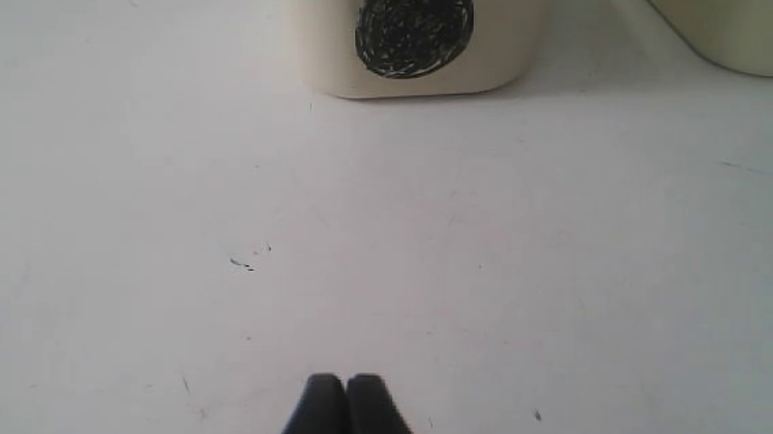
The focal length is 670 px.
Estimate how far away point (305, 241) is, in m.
0.335
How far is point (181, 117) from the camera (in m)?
0.424
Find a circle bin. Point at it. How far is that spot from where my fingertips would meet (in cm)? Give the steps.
Where the fingertips would meet: pixel (344, 423), depth ≈ 12.0 cm
Circle bin: pixel (419, 30), depth ≈ 38.6 cm
Forward = object depth − fingertip depth = 38.6 − 12.0 = 26.6 cm
Right of the fingertips ≈ 4.7 cm
Down from the fingertips ≈ -15.5 cm
Straight-line distance = √(forward² + right² + down²) = √(26.6² + 4.7² + (-15.5)²) = 31.1 cm
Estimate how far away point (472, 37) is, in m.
0.394
